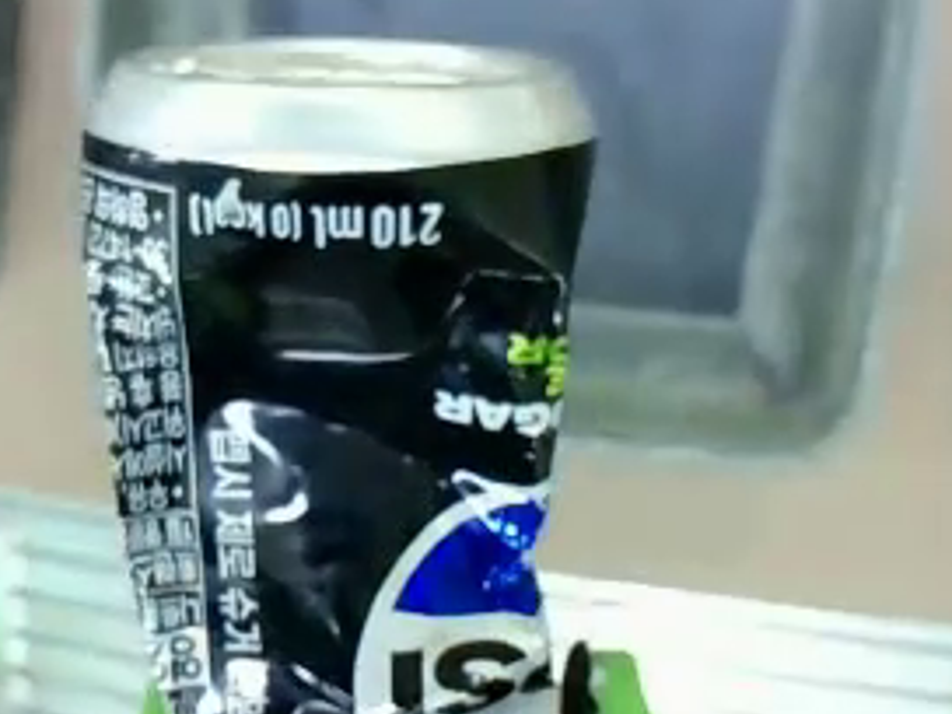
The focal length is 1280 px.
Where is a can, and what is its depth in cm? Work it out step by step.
Position in the image: (351, 491)
Edges: (128, 543), (534, 553)
Span in pixels = √((534 − 128)² + (553 − 543)²) = 406 px
True span ≈ 3.7 cm
Distance from the camera = focal length × true span ÷ span in pixels = 1280 × 3.7 ÷ 406 = 11.7 cm
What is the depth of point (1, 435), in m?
0.585
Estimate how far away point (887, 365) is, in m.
0.492
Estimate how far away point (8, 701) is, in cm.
80.4
